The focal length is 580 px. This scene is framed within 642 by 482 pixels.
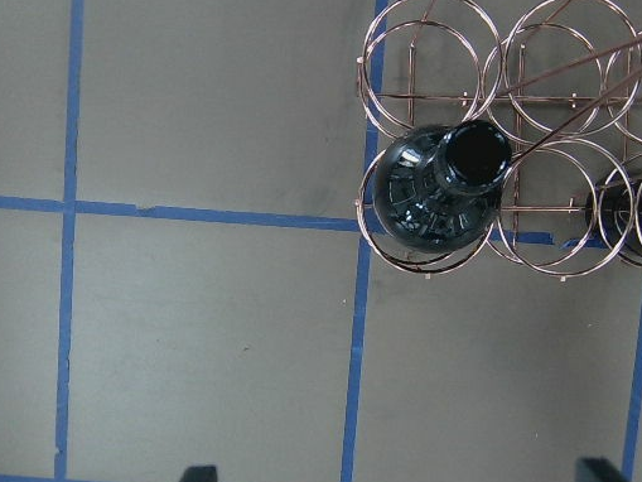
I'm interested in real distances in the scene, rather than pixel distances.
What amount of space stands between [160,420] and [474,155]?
0.387 meters

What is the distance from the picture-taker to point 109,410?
0.502 metres

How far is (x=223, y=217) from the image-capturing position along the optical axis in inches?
19.11

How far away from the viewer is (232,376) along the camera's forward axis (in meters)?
0.494

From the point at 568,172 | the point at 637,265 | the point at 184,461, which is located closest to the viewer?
the point at 637,265

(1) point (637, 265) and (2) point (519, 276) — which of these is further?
(2) point (519, 276)

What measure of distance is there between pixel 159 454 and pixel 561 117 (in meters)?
0.439

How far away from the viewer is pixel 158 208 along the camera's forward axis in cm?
48.8

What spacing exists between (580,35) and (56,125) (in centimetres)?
41.9

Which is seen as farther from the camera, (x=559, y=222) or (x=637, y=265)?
(x=559, y=222)

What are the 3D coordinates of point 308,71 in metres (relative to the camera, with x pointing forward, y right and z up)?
(0.474, -0.010, 0.136)

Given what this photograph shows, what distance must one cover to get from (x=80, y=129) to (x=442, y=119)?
294 mm

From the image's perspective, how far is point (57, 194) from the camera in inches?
19.38

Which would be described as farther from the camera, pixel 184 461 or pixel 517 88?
pixel 184 461

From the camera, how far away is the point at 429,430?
48.6 cm

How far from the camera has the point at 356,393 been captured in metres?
0.488

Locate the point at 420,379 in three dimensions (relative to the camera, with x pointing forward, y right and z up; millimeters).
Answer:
(484, 84, -116)

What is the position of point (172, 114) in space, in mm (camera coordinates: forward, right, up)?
(483, -120, 103)

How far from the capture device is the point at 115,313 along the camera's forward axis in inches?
19.52

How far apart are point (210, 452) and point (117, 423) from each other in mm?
82

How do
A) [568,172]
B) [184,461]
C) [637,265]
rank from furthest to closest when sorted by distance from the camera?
[184,461] → [568,172] → [637,265]

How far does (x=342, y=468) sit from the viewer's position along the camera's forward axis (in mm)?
493

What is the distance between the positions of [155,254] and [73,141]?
112 mm
